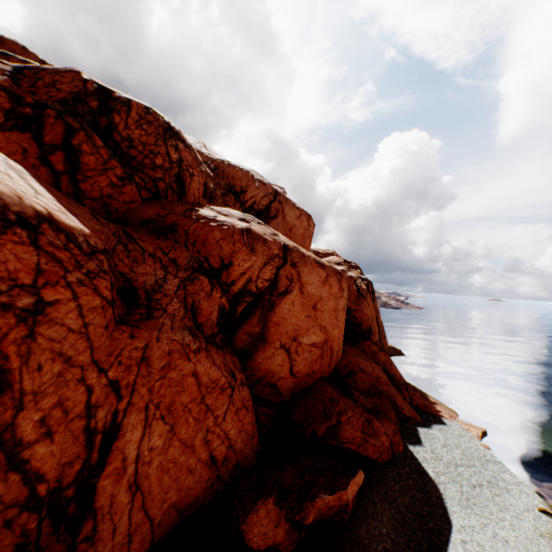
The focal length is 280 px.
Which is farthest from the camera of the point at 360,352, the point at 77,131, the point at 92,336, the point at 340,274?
the point at 360,352

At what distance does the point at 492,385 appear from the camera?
118ft

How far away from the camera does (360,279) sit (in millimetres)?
33750

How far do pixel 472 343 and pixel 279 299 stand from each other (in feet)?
210

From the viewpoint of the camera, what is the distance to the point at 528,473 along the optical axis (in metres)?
19.1

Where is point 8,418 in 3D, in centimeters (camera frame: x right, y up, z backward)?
(-592, -316, -610)

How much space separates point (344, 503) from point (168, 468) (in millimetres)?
6895

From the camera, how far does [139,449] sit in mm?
9359

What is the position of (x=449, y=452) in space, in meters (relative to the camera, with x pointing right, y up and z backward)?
(11.78, -11.95, -18.70)

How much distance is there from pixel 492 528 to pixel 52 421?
19027 millimetres

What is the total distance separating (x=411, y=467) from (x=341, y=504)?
26.2 feet

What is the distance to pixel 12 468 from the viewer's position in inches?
245

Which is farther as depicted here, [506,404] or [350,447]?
[506,404]

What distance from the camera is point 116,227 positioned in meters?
11.1

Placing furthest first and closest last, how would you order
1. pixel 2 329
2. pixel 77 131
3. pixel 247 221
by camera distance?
pixel 247 221
pixel 77 131
pixel 2 329

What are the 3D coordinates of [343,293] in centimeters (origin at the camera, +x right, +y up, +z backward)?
(575, -150, -2342)

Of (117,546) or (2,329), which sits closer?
(2,329)

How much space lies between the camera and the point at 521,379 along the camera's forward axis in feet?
129

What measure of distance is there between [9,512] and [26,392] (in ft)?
8.29

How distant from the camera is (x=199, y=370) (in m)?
11.8

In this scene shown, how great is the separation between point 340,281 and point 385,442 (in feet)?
38.7

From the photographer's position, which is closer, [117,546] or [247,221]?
[117,546]

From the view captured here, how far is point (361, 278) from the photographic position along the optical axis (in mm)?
34125
